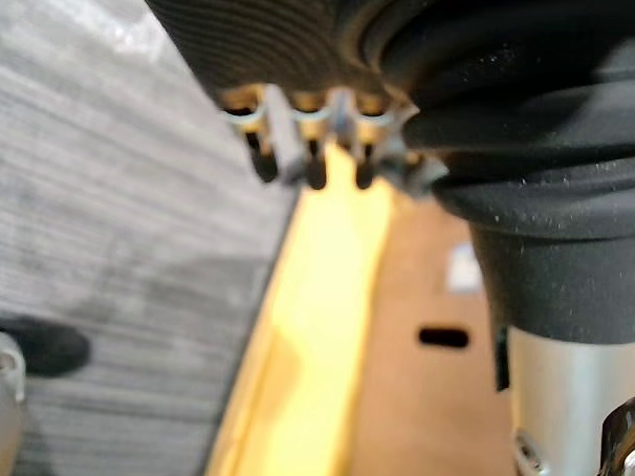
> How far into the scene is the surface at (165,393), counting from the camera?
About 49.3 centimeters.
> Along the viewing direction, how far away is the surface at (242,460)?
36.0 centimeters, roughly.
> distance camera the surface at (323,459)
Somewhere near 40.3 centimeters.
